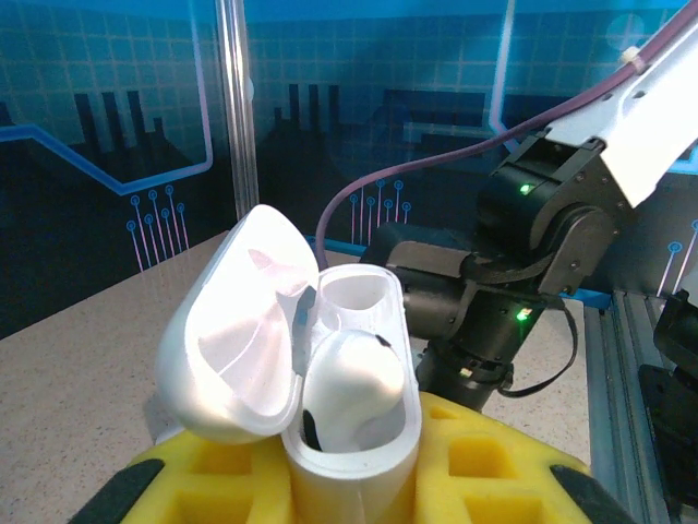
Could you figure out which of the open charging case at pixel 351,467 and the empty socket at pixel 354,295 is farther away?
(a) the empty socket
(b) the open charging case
a
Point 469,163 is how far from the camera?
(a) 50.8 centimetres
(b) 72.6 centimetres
b
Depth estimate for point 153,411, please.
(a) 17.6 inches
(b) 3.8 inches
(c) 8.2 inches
a
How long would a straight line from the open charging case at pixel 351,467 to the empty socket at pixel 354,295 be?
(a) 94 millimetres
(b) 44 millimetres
b
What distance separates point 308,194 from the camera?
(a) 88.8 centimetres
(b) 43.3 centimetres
a
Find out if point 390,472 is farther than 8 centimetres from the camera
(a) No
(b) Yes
a
